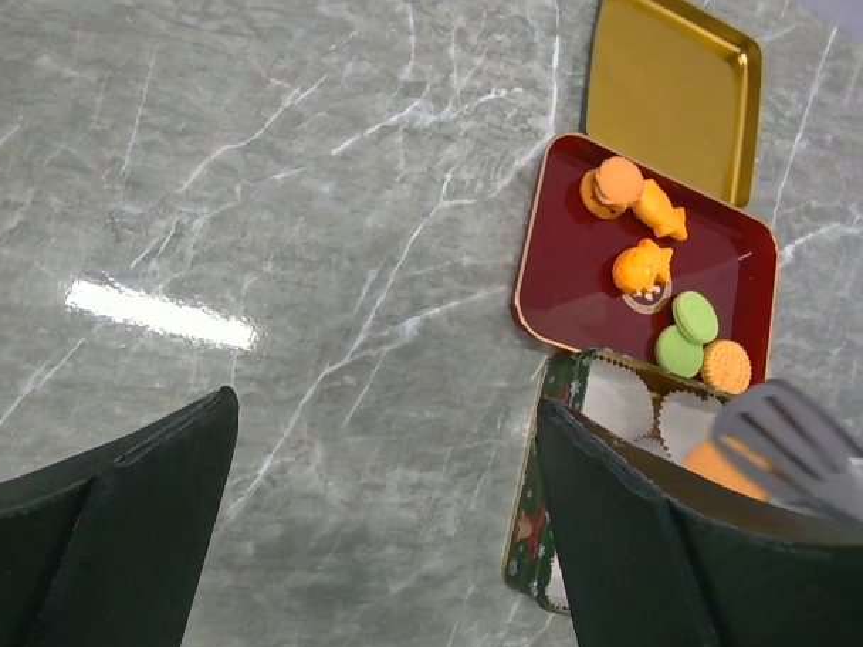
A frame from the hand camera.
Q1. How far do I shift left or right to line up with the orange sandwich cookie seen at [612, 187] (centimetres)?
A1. Right: 16 centimetres

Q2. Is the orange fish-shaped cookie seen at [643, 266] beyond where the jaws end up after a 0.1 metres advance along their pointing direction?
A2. Yes

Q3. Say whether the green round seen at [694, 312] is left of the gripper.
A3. No

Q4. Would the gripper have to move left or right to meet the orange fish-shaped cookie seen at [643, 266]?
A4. Right

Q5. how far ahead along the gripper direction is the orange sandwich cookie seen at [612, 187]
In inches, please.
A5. 11 inches

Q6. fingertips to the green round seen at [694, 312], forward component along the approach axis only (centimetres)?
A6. 22 centimetres

